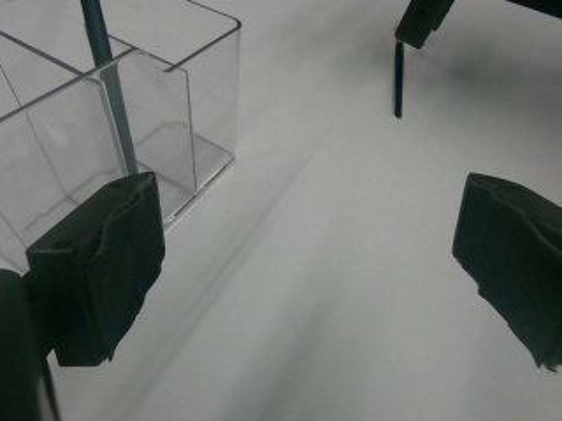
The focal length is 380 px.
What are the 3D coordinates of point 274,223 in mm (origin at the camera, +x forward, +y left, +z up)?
(216, 3, -7)

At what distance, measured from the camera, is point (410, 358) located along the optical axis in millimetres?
175

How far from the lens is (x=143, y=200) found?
87mm

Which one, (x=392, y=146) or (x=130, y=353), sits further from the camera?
(x=392, y=146)

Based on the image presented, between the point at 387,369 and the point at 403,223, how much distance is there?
0.290ft

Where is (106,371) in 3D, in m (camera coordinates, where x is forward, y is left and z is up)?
(0.159, 0.073, -0.067)

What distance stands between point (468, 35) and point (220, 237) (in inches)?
14.24

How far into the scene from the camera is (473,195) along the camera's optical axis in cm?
9.0

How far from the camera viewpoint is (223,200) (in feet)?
0.732

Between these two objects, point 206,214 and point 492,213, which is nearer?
point 492,213

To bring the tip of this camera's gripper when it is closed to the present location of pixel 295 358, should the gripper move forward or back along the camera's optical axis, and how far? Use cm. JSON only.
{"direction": "forward", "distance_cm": 6.2}

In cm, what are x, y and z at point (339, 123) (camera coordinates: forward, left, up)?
(28.1, -4.3, 6.4)

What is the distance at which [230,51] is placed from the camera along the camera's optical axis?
7.07 inches

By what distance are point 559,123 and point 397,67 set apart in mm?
141

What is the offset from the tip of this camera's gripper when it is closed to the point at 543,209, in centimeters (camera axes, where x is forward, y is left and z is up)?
(-3.0, -4.9, -0.4)

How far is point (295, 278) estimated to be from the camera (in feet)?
0.642

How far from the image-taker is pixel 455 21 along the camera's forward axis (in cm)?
41.8

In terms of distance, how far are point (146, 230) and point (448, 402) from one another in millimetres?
151

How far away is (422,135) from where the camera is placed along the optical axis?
0.928ft

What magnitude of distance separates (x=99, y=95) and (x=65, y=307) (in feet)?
0.266

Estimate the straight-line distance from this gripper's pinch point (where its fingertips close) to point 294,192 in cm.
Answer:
12.6

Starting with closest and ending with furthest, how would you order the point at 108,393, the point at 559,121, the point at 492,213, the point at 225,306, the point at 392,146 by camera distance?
the point at 492,213
the point at 108,393
the point at 225,306
the point at 392,146
the point at 559,121

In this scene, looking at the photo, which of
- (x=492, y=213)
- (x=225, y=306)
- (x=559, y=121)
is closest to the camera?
(x=492, y=213)

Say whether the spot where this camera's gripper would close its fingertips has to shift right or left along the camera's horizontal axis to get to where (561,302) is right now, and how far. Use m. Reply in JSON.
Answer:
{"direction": "right", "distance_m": 0.046}

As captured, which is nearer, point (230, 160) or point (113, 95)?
point (113, 95)

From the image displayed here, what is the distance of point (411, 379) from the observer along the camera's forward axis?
0.169 meters

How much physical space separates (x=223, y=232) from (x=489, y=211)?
0.146 metres
